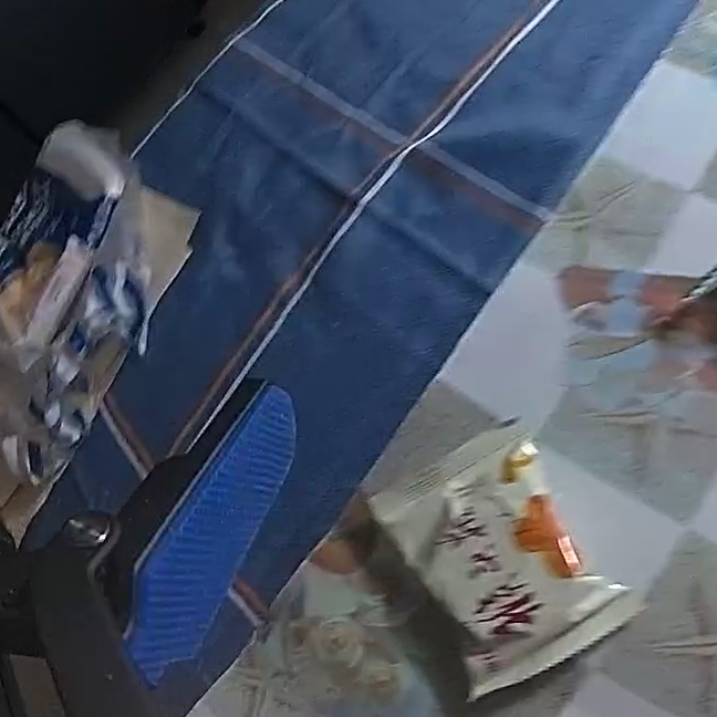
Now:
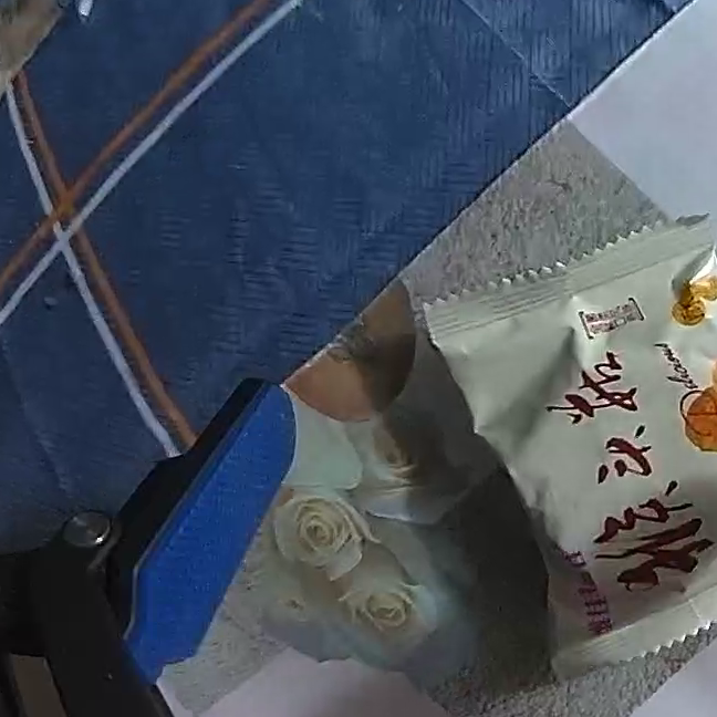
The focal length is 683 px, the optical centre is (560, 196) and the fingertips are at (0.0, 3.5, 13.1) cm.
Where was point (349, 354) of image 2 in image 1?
[340, 536]
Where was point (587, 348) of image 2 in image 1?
[455, 507]
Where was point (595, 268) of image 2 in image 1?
[456, 461]
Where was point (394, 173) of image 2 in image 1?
[344, 429]
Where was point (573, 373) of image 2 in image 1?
[449, 522]
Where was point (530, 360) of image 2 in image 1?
[427, 519]
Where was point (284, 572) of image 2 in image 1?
[322, 670]
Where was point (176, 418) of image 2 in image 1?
[247, 593]
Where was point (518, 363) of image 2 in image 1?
[421, 522]
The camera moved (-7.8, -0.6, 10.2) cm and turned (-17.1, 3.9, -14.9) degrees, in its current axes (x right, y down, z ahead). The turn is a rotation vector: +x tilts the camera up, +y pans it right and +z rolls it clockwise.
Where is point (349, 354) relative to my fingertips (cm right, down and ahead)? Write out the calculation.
In image 1: (340, 536)
Lens distortion: too large to triangulate
Depth by eye: about 15.7 cm
Right of the camera: about -5.1 cm
Down from the camera: about 3.8 cm
Offset = (right, down, depth) - fingertips = (-5.1, 3.8, 15.7) - (0.0, 3.5, 13.1) = (-5.1, 0.3, 2.6) cm
Is that point where the fingertips would close? no
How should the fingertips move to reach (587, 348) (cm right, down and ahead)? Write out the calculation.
In image 1: (455, 507)
Lens distortion: too large to triangulate
Depth by eye: about 13.9 cm
Right of the camera = (x - centre x) * depth / focal length = (587 - 560) * 13.9 / 683 = 0.5 cm
Down from the camera = (y - centre y) * depth / focal length = (348 - 196) * 13.9 / 683 = 3.1 cm
Offset = (right, down, depth) - fingertips = (0.5, 3.1, 13.9) - (0.0, 3.5, 13.1) = (0.5, -0.4, 0.8) cm
Is that point where the fingertips would close? maybe
